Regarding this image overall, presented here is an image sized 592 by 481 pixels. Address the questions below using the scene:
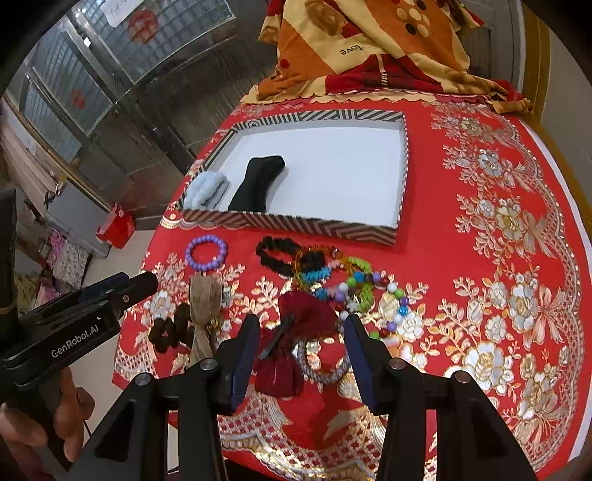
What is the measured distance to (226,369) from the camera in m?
0.076

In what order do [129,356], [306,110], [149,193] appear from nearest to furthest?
[129,356] < [306,110] < [149,193]

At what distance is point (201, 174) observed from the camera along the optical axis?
335mm

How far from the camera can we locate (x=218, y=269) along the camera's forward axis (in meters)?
0.286

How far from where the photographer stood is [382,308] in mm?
206

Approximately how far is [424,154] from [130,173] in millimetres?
1847

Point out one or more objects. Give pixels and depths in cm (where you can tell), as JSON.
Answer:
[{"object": "leopard bow", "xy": [202, 315], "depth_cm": 23.1}, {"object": "black bracelet", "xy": [283, 255]}, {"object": "black cushion", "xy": [257, 184], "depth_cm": 28.9}, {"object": "corded ring", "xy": [322, 363]}, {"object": "striped tray", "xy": [296, 223], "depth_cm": 24.7}, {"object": "pale blue cushion", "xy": [206, 191], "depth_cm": 31.7}]

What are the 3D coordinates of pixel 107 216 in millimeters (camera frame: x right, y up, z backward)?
(-2113, 513, -1832)

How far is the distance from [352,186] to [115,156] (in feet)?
5.728

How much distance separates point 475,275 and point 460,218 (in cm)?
7.2

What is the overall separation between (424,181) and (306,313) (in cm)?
22.4

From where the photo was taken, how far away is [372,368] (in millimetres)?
78

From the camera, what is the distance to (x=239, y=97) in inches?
29.33

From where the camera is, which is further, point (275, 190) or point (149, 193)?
point (149, 193)

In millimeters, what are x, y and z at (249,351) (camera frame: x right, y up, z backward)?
(-22, -40, -96)

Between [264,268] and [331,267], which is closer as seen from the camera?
[331,267]

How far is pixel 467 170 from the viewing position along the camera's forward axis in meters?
0.239

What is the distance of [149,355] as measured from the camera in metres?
0.264
